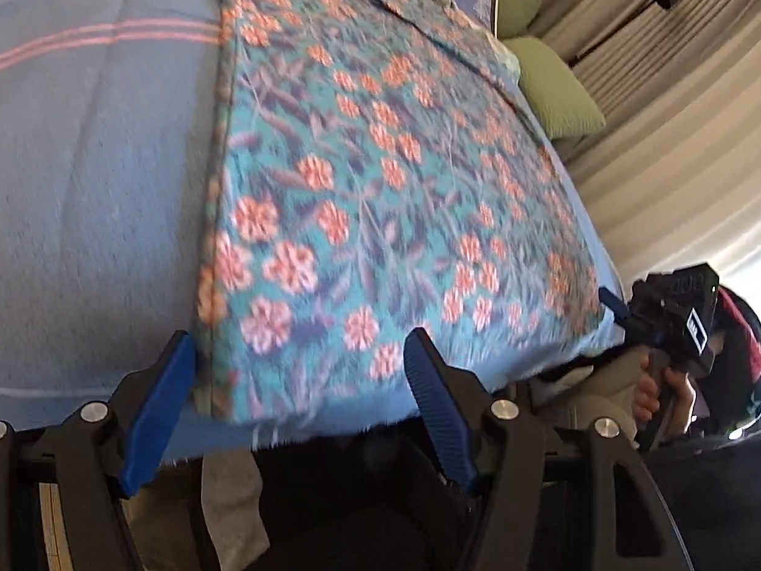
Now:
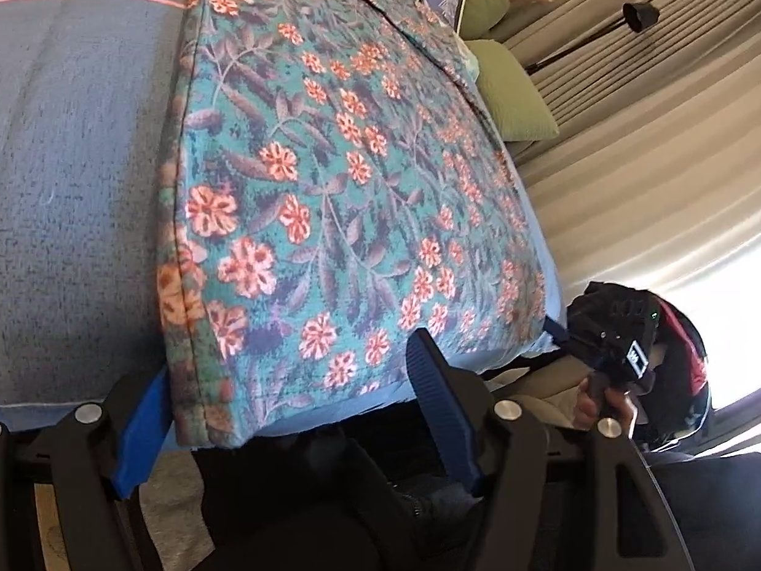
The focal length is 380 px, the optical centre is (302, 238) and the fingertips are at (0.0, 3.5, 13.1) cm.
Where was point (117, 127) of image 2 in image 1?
[169, 153]
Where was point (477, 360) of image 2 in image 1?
[531, 356]
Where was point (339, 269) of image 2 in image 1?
[379, 266]
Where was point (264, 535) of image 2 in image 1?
[317, 530]
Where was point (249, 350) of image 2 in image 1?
[295, 341]
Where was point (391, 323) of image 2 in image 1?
[434, 315]
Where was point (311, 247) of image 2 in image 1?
[350, 247]
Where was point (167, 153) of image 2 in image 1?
[213, 173]
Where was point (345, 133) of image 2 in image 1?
[379, 143]
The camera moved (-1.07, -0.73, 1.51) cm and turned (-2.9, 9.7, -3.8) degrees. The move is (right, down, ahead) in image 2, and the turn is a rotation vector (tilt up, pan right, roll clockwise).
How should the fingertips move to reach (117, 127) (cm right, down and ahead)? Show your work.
In image 1: (169, 153)
Lens distortion: too large to triangulate
Depth: about 11.8 cm
Right of the camera: about -6.5 cm
Down from the camera: about -3.9 cm
Offset = (right, down, depth) - fingertips = (-6.5, -3.9, 11.8) - (0.0, 3.5, 13.1) = (-6.5, -7.4, -1.3) cm
If I closed now, would that point be between the fingertips? no
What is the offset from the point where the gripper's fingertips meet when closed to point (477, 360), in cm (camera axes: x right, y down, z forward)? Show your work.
In image 1: (531, 356)
Lens distortion: too large to triangulate
Depth: about 29.0 cm
Right of the camera: about 15.2 cm
Down from the camera: about 10.5 cm
Offset = (right, down, depth) - fingertips = (15.2, 10.5, 29.0) - (0.0, 3.5, 13.1) = (15.2, 7.0, 15.9) cm
If I closed now, would that point be between the fingertips? no
